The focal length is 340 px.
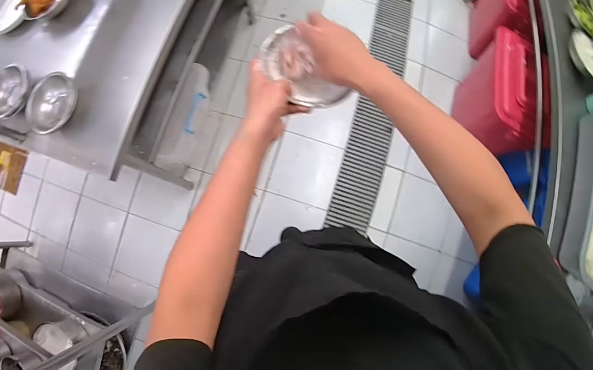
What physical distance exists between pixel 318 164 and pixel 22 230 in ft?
5.578

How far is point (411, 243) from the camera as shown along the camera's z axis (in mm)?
1536

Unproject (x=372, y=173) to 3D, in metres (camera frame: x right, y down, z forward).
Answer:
(0.368, -0.056, 1.601)

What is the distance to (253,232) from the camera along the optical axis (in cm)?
153.4

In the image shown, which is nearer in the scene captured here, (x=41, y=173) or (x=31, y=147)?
(x=31, y=147)

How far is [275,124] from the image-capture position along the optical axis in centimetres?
46.8

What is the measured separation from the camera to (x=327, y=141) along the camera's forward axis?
62.96 inches

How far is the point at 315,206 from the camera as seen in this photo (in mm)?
1575

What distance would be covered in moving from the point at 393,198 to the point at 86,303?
151.9 centimetres

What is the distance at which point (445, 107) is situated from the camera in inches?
63.64

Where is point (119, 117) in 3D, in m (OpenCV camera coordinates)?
(-0.411, -0.170, 0.715)

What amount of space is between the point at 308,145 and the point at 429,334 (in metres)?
1.384

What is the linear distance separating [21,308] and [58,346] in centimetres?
23.8

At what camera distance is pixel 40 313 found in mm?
924

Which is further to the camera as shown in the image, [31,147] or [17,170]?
[17,170]

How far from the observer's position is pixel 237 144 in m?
0.427

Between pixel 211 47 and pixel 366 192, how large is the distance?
951 millimetres

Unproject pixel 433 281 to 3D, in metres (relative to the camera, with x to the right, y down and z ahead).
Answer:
(0.641, 0.418, 1.421)

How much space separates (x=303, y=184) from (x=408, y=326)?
53.46 inches

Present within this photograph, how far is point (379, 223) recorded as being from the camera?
1570 millimetres
